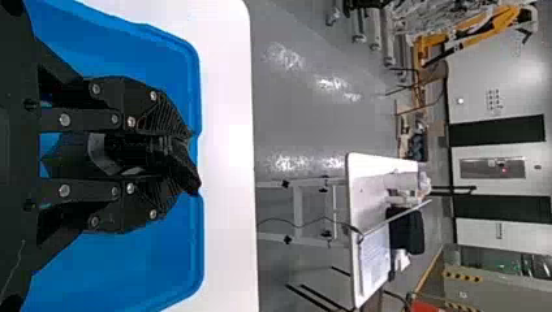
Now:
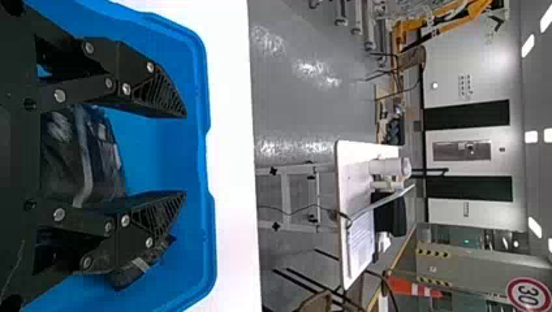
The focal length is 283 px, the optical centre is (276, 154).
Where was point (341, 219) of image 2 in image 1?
[352, 233]
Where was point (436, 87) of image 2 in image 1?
[462, 102]
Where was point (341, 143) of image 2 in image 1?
[353, 156]
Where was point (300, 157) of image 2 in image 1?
[316, 172]
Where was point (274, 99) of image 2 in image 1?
[289, 113]
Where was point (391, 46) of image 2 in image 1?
[412, 61]
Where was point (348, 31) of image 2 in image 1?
[366, 47]
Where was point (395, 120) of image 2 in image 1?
[417, 135]
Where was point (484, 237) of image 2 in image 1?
[522, 262]
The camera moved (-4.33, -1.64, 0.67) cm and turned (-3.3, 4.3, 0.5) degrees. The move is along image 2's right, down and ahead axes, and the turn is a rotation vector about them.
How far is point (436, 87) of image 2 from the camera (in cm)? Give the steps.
Match in image 1: (462, 102)
Lens distortion: small
Without the rotation = (462, 102) rotated by (3.3, -4.3, -0.5) degrees = (434, 86)
Parallax in x = 434 - 436 = -2 px, too small to triangulate
Depth ~ 771.2 cm
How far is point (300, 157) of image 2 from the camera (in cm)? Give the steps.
Match in image 1: (316, 172)
Lens distortion: small
Without the rotation = (316, 172) rotated by (3.3, -4.3, -0.5) degrees = (295, 155)
Parallax in x = 295 - 300 = -5 px, too small to triangulate
Depth ~ 235.3 cm
